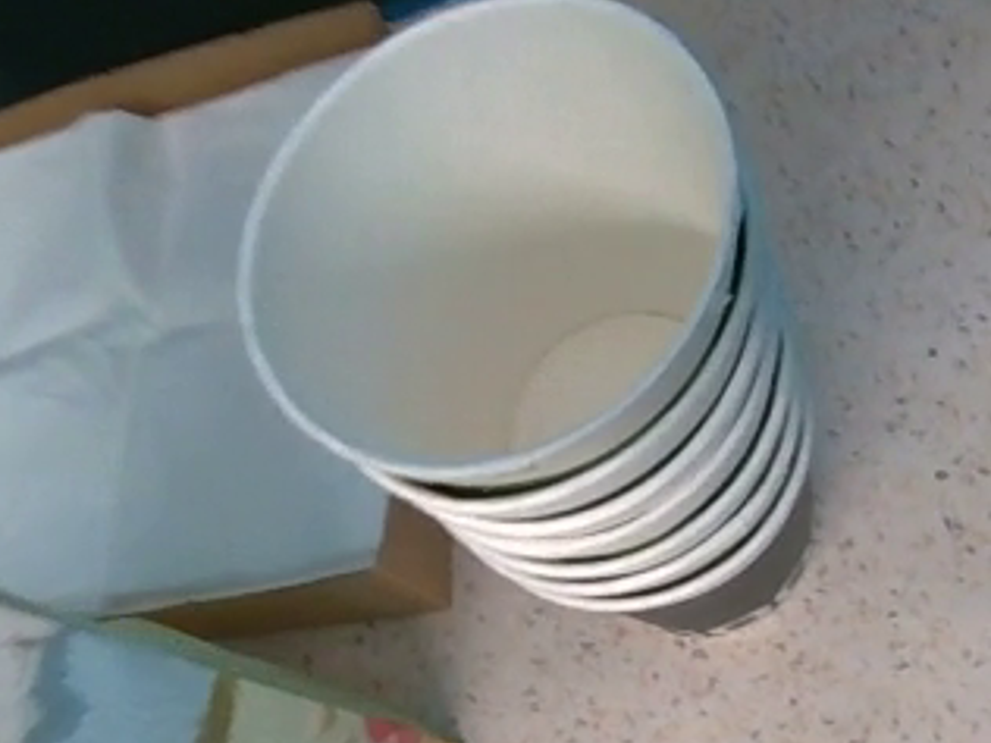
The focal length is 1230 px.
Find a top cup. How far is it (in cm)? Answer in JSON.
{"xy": [487, 242], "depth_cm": 25.4}
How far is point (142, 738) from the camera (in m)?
0.251
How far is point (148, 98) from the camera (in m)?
0.465
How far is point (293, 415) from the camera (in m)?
0.209
